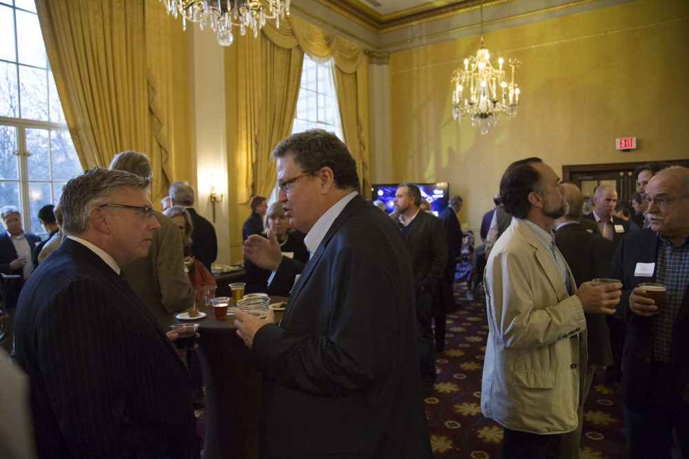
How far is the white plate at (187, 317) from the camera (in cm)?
238.5
